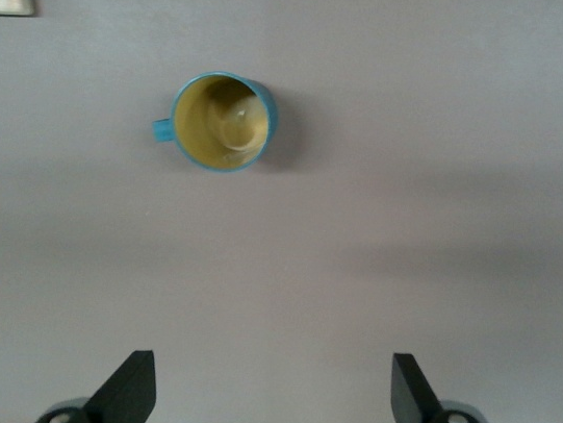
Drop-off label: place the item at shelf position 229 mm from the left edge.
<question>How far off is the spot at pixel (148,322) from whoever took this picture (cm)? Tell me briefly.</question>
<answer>Approximately 51.2 centimeters.</answer>
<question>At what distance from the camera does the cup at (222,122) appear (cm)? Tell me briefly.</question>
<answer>42.9 centimeters, roughly.</answer>
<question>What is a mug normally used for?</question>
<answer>Holding drinks</answer>
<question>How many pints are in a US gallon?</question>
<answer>8 pints</answer>
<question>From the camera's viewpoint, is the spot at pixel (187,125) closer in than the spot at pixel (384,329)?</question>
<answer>yes</answer>
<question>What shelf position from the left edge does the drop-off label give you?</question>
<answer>The label gives a shelf position of 229 mm from the left edge.</answer>
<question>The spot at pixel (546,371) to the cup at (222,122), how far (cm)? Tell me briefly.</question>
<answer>Estimated: 48.8 centimeters.</answer>
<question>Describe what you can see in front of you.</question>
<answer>A blue mug with a yellow inside stands on a plain light grey surface, with its handle pointing left. The two black fingers of my gripper show at the bottom of the view, and a small part of a pale object is visible in the top left corner.</answer>
